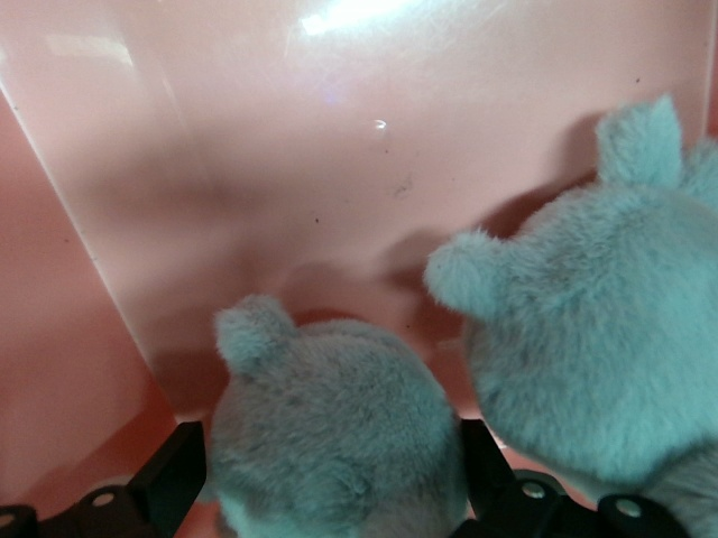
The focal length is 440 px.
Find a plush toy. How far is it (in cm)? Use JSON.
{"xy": [337, 437], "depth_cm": 11.8}
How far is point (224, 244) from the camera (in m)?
0.153
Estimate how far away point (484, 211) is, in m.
0.152
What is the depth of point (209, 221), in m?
0.149
